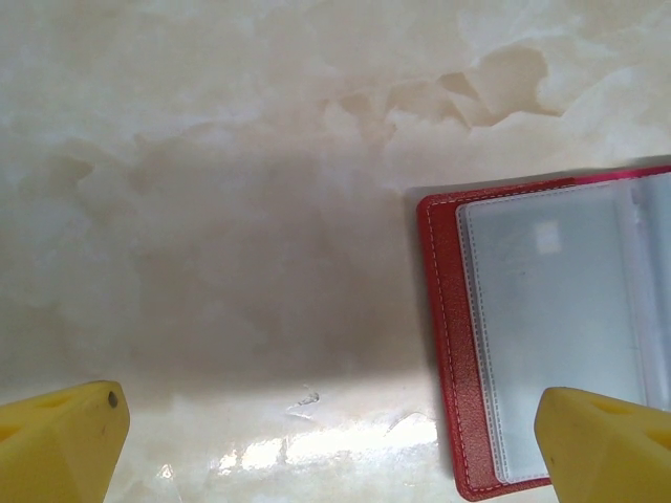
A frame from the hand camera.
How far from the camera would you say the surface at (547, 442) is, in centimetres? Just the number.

9.0

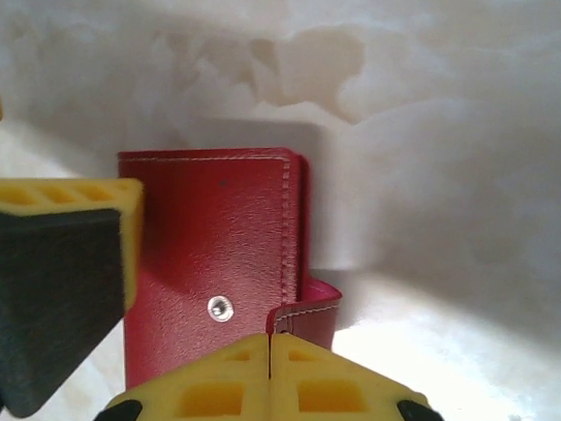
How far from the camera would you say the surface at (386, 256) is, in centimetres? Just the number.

12.8

